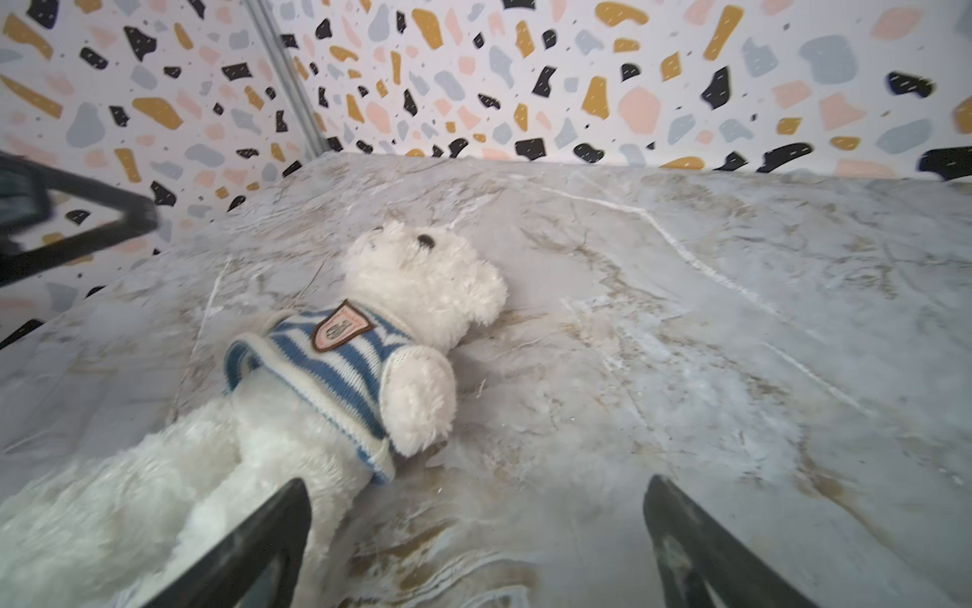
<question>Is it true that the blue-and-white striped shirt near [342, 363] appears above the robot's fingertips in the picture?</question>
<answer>yes</answer>
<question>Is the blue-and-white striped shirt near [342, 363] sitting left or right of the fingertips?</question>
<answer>left</answer>
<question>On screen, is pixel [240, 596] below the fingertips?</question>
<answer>yes</answer>
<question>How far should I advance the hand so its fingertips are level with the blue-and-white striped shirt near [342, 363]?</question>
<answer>10 cm</answer>
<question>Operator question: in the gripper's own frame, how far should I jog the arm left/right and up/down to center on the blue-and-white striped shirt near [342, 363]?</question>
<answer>left: 8 cm, down: 3 cm</answer>
